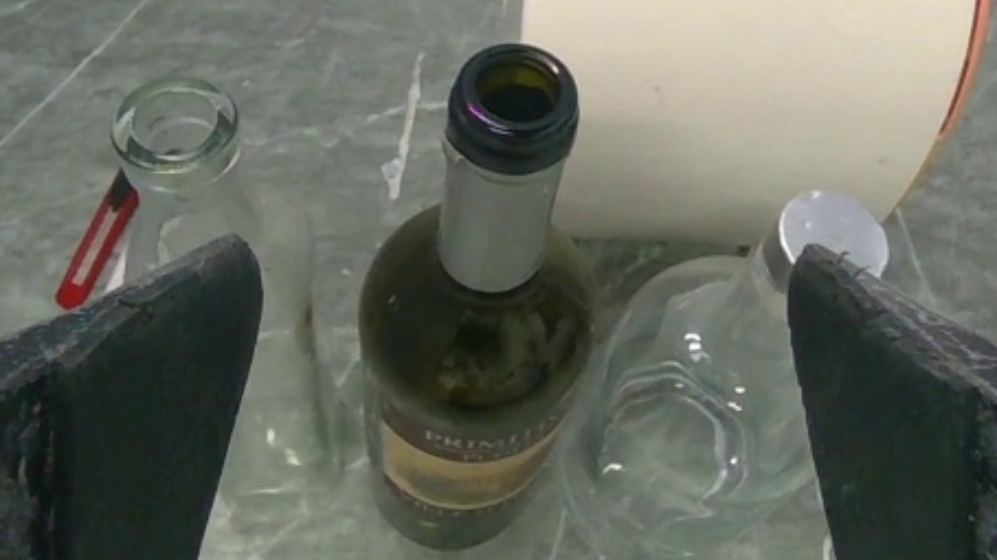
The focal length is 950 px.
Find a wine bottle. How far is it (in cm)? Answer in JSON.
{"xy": [475, 319], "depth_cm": 26.4}
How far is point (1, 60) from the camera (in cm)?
53.3
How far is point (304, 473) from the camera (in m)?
0.406
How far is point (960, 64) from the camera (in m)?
0.349
